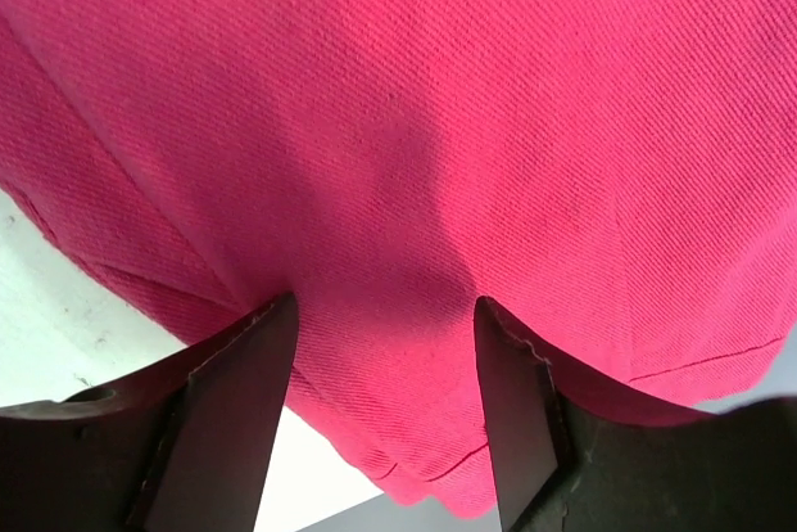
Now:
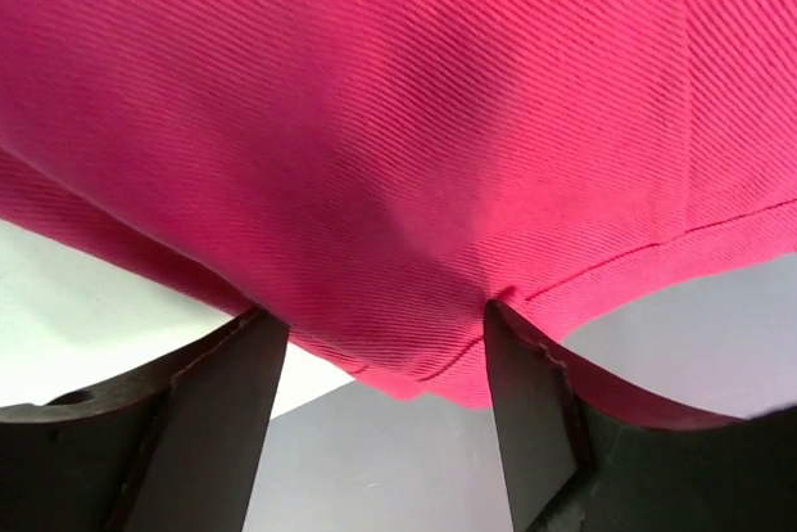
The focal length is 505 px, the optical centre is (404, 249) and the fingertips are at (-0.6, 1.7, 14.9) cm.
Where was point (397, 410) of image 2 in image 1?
[399, 519]
